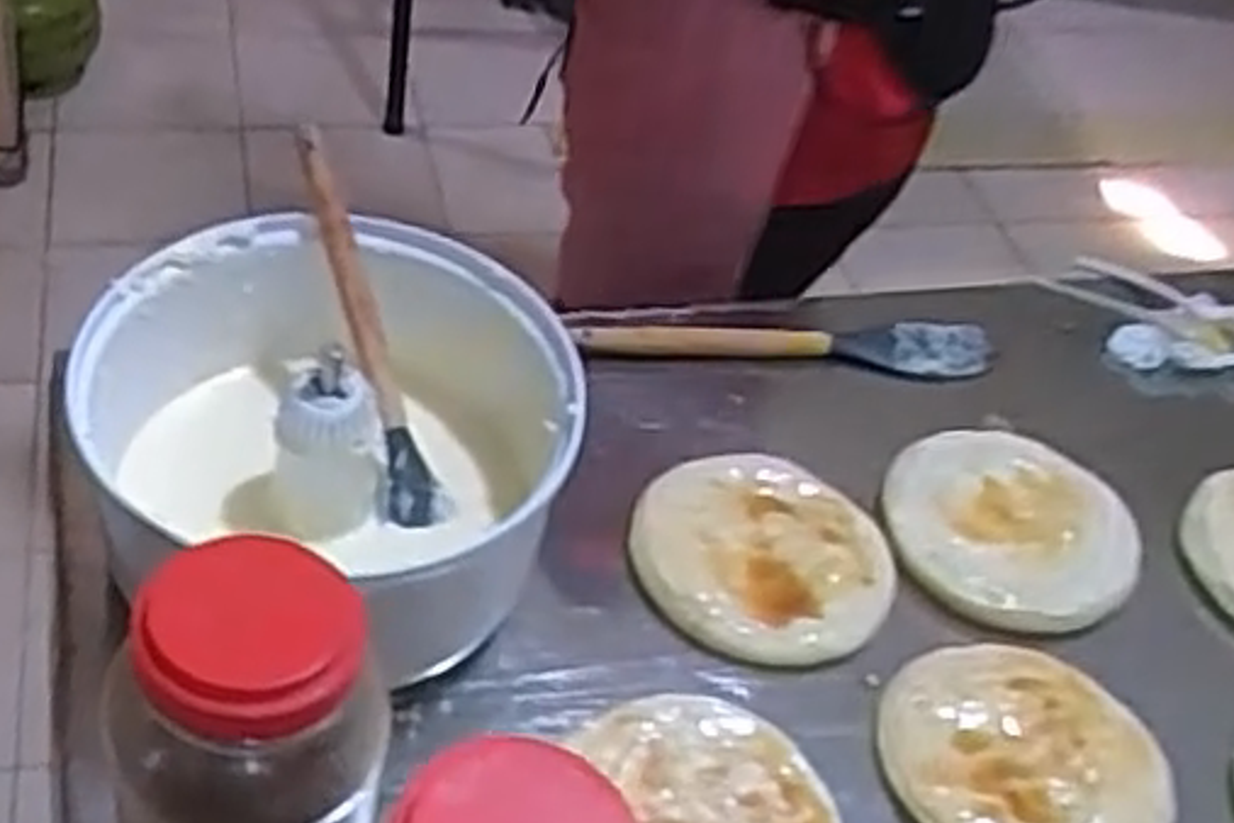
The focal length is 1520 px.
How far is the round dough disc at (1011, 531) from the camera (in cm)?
93.1
